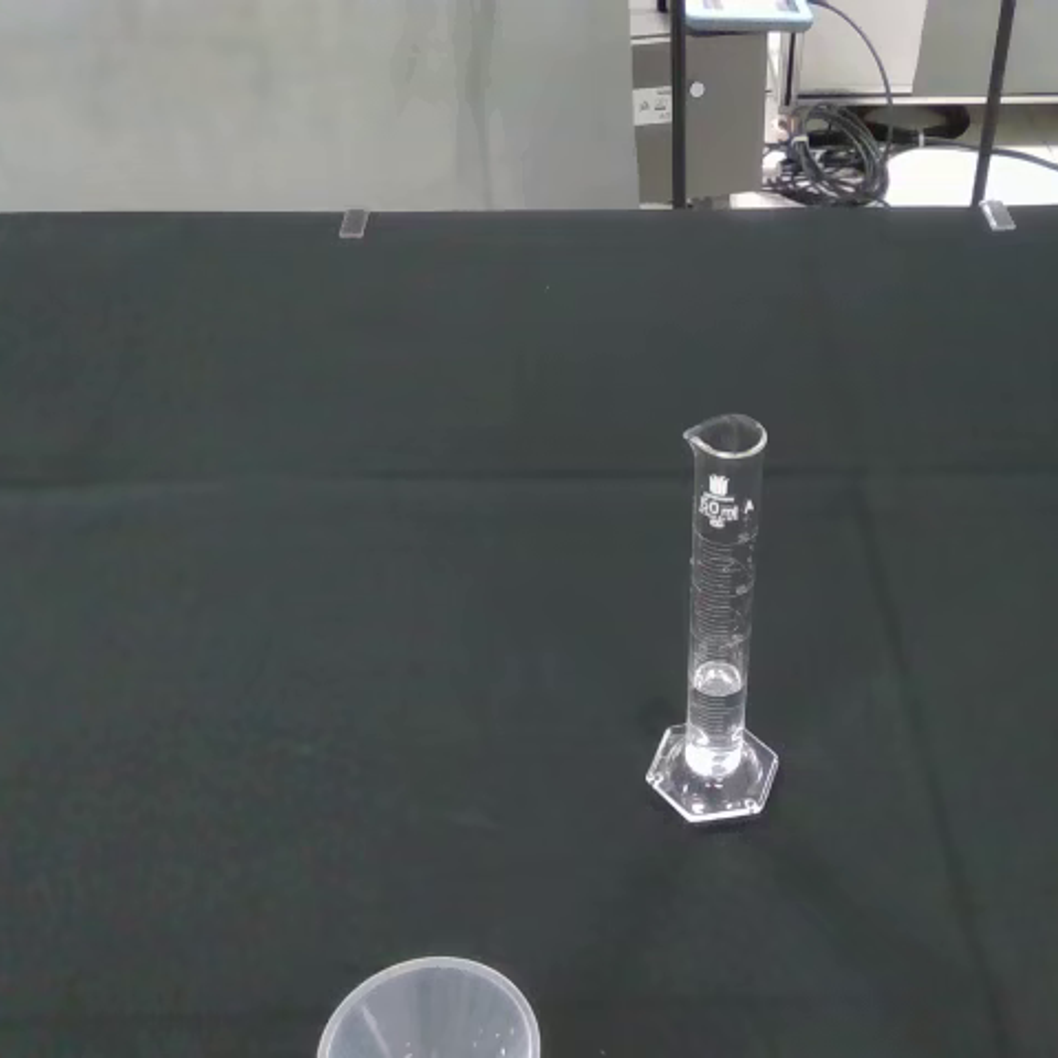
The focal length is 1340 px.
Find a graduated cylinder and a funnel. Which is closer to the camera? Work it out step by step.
Graduated cylinder: pixel (717, 664), depth ≈ 57.6 cm
Funnel: pixel (428, 1010), depth ≈ 46.1 cm
Depths: 46.1 < 57.6
Closer to the camera: funnel
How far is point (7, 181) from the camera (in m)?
1.53
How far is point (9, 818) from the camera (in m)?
0.61
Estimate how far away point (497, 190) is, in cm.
155.1
